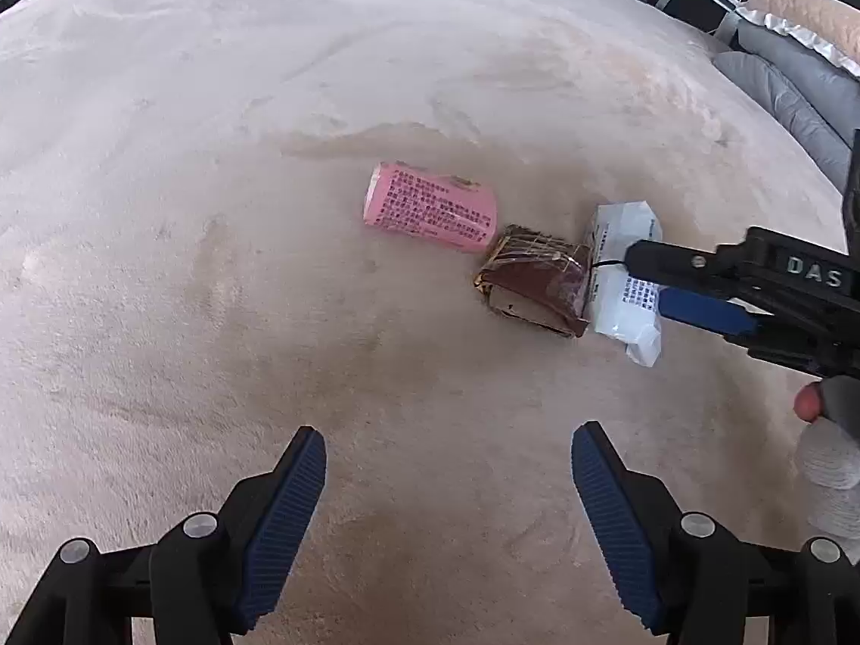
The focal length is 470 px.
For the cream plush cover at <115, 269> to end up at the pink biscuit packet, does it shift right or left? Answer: right
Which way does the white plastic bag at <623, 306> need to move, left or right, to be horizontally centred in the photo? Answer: left
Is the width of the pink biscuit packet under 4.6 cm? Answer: Yes
